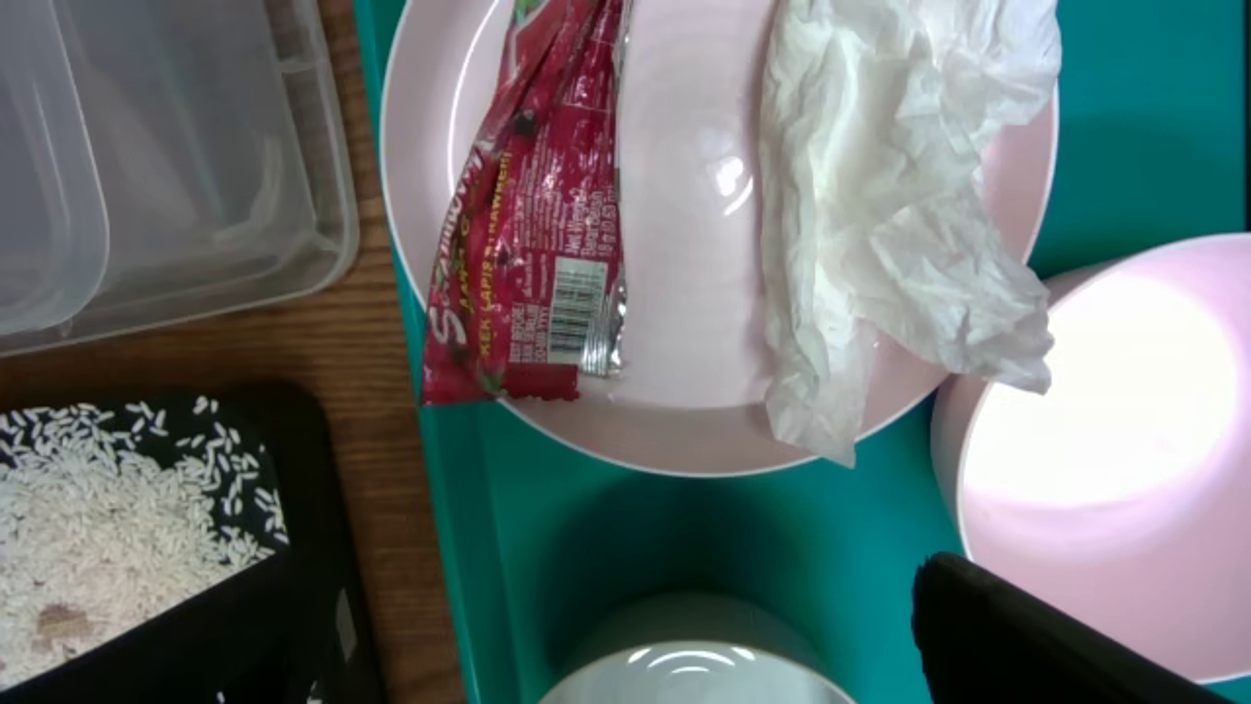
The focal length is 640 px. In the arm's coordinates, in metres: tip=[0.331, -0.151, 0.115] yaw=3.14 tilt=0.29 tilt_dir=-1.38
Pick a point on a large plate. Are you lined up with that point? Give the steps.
Large plate: at (675, 423)
Going straight down, the gripper lands at: (644, 396)
Gap right in the image ≈ 0.010 m
Gap up in the image ≈ -0.008 m
Image right, in the arm's axes = (cos(yaw), sin(yaw)) = (cos(3.14), sin(3.14)) = (-1.000, 0.002)
Image up, in the arm's axes = (-sin(yaw), cos(yaw)) = (-0.002, -1.000)
Move = gap right · image right + gap up · image up = 0.010 · (-1.000, 0.002) + (-0.008) · (-0.002, -1.000) = (-0.010, 0.008) m
Target = tip + move = (0.331, -0.151) + (-0.010, 0.008) = (0.321, -0.143) m
Distance to move = √((-0.010)² + 0.008²) = 0.013 m
Lined up (within 0.02 m)? 0.013 < 0.02, so yes
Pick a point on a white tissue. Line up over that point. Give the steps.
White tissue: at (902, 77)
Going straight down, the gripper lands at: (644, 396)
Gap right in the image ≈ 0.063 m
Gap up in the image ≈ 0.090 m
Image right, in the arm's axes = (cos(yaw), sin(yaw)) = (cos(3.14), sin(3.14)) = (-1.000, 0.002)
Image up, in the arm's axes = (-sin(yaw), cos(yaw)) = (-0.002, -1.000)
Move = gap right · image right + gap up · image up = 0.063 · (-1.000, 0.002) + 0.090 · (-0.002, -1.000) = (-0.063, -0.090) m
Target = tip + move = (0.331, -0.151) + (-0.063, -0.090) = (0.268, -0.241) m
Distance to move = √((-0.063)² + (-0.090)²) = 0.110 m
Lined up to begin with (within 0.02 m)? 0.110 ≥ 0.02, so no
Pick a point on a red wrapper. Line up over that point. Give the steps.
Red wrapper: at (528, 292)
Going straight down, the gripper lands at: (644, 396)
Gap right in the image ≈ -0.034 m
Gap up in the image ≈ 0.034 m
Image right, in the arm's axes = (cos(yaw), sin(yaw)) = (cos(3.14), sin(3.14)) = (-1.000, 0.002)
Image up, in the arm's axes = (-sin(yaw), cos(yaw)) = (-0.002, -1.000)
Move = gap right · image right + gap up · image up = -0.034 · (-1.000, 0.002) + 0.034 · (-0.002, -1.000) = (0.034, -0.034) m
Target = tip + move = (0.331, -0.151) + (0.034, -0.034) = (0.365, -0.185) m
Distance to move = √(0.034² + (-0.034)²) = 0.048 m
Lined up to begin with (within 0.02 m)? 0.048 ≥ 0.02, so no
